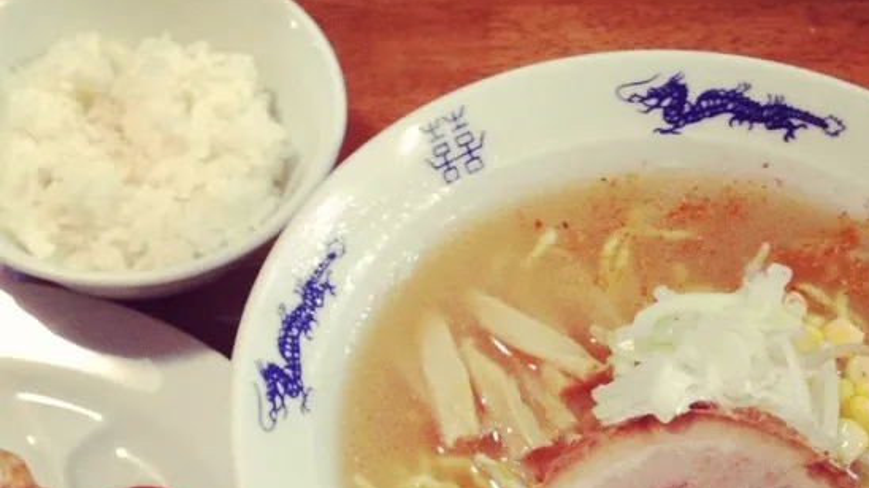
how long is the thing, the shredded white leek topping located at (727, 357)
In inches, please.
~2.5 in.
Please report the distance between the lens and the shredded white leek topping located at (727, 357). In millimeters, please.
~376 mm.
